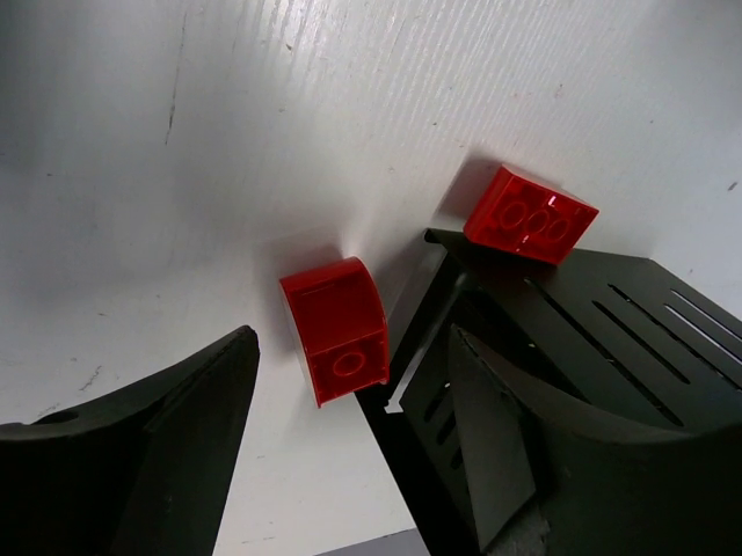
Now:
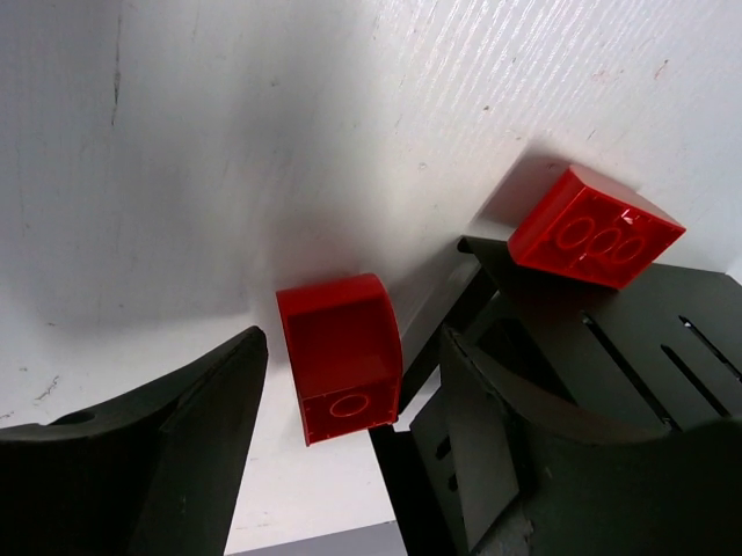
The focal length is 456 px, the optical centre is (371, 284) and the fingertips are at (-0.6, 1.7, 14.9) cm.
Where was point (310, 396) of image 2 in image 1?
[315, 352]
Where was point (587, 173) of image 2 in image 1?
[516, 169]
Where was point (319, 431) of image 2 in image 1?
[327, 390]
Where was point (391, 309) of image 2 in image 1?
[373, 283]
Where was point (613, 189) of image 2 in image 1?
[537, 180]
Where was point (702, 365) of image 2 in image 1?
[643, 329]
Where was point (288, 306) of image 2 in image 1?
[290, 286]
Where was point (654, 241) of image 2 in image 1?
[576, 221]
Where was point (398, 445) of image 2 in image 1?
[394, 426]
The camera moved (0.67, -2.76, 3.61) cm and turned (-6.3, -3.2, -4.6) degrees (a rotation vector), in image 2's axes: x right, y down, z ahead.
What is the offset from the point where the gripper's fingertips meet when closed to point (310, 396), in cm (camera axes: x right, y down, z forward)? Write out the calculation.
In image 1: (315, 352)
Lens distortion: small
Without the rotation = (315, 352) rotated by (6.3, 3.2, 4.6) degrees = (338, 298)
Shift in y = 298 - 396 = -98 px
Pixels from centre = 298 - 284 = 14 px
Depth = (focal length * move down - pixels from centre * move ahead) / shift = (456 * (-2.76) - 14 * 3.61) / (-98) = (-1258.56 - 50.54) / (-98) = -1309.1 / (-98) = 13.4 cm
Right of the camera = (x - centre x) * depth / focal length = (310 - 371) * 13.4 / 456 = -1.8 cm
Down from the camera = (y - centre y) * depth / focal length = (396 - 284) * 13.4 / 456 = 3.3 cm
From the fingertips = (right, down, depth) - fingertips = (-1.8, 3.3, 13.4) - (-0.6, 1.7, 14.9) = (-1.2, 1.6, -1.5) cm
Between the fingers? yes
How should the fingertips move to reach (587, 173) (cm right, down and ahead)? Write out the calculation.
In image 1: (516, 169)
Lens distortion: small
Without the rotation = (516, 169) rotated by (6.3, 3.2, 4.6) degrees = (561, 125)
Shift in y = 125 - 173 = -48 px
Pixels from centre = 125 - 284 = -159 px
Depth = (focal length * move down - pixels from centre * move ahead) / shift = (456 * (-2.76) - (-159) * 3.61) / (-48) = (-1258.56 - (-573.99)) / (-48) = -684.57 / (-48) = 14.3 cm
Right of the camera = (x - centre x) * depth / focal length = (587 - 371) * 14.3 / 456 = 6.8 cm
Down from the camera = (y - centre y) * depth / focal length = (173 - 284) * 14.3 / 456 = -3.5 cm
From the fingertips = (right, down, depth) - fingertips = (6.8, -3.5, 14.3) - (-0.6, 1.7, 14.9) = (7.4, -5.2, -0.6) cm
Between the fingers? no
